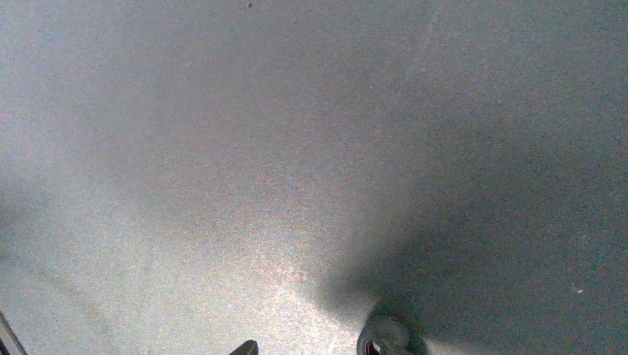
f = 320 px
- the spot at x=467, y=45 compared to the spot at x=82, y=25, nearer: The spot at x=467, y=45.
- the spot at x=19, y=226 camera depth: 0.223 m.
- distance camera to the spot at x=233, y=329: 0.149 m.
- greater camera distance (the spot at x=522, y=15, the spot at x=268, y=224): The spot at x=268, y=224.
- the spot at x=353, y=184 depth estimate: 0.129 m.
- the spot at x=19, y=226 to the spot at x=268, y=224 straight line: 0.203 m.
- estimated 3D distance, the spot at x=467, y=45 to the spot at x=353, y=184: 0.065 m.
